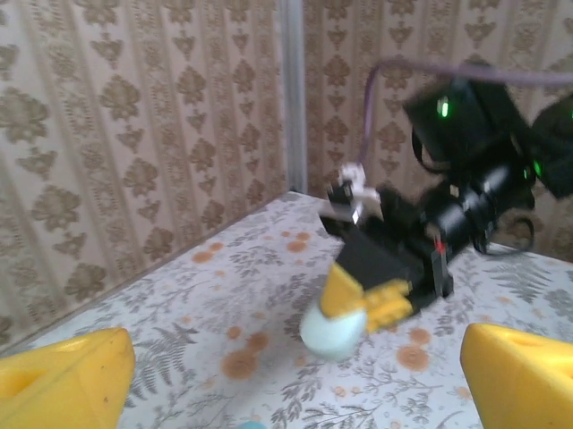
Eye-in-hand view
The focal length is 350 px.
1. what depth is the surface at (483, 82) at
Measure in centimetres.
Around 25.4 centimetres.
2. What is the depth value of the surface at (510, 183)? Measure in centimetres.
About 27.4 centimetres.
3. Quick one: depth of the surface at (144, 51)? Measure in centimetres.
About 56.3 centimetres from the camera.
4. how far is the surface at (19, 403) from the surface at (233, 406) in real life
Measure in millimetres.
That's roughly 380 millimetres.
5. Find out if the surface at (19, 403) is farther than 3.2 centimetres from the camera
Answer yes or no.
Yes
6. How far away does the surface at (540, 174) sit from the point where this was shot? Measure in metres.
The depth is 0.254 metres.
